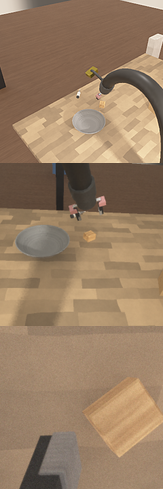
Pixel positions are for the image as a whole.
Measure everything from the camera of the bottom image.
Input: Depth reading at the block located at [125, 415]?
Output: 225 mm
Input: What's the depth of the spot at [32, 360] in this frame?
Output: 240 mm
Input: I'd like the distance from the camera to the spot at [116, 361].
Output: 247 mm
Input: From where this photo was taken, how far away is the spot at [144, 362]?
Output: 250 mm
